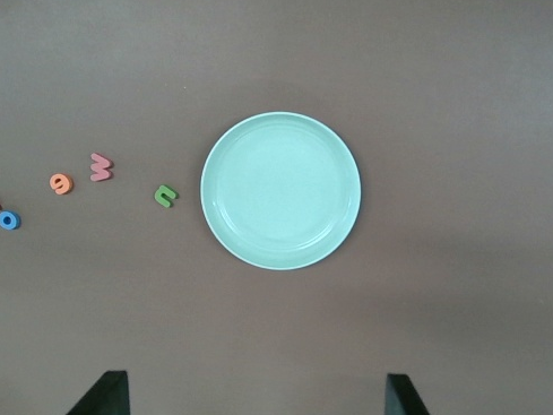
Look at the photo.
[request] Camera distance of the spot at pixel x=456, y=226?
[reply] It's about 563 millimeters away.
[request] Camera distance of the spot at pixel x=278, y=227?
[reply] It's about 574 millimeters away.
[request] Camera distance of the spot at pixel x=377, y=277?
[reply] It's about 583 millimeters away.
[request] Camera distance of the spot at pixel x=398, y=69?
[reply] It's about 531 millimeters away.
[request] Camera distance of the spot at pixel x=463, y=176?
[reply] It's about 550 millimeters away.
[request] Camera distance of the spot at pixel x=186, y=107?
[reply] It's about 556 millimeters away.
